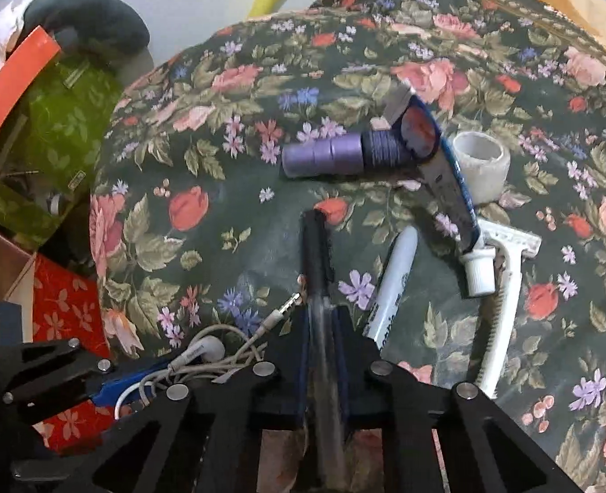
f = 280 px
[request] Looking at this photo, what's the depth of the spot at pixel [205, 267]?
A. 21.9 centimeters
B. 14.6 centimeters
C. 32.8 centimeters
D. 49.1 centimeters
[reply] B
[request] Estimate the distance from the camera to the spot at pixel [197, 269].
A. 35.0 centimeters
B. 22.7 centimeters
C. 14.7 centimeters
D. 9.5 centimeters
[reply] C
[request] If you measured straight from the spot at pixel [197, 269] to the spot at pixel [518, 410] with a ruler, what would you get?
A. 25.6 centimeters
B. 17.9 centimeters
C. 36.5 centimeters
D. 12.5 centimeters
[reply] B
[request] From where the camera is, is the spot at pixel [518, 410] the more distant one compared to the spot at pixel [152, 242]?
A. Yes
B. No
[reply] B
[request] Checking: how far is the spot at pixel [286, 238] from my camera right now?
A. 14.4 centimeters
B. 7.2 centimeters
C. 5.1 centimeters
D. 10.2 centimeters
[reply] A
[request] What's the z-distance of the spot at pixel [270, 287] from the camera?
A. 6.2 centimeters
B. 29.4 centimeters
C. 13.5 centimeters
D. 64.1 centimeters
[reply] C
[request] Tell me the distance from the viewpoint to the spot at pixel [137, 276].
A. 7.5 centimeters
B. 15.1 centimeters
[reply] B
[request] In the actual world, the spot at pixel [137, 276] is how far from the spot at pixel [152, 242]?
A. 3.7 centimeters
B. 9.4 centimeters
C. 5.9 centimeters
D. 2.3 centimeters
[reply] D
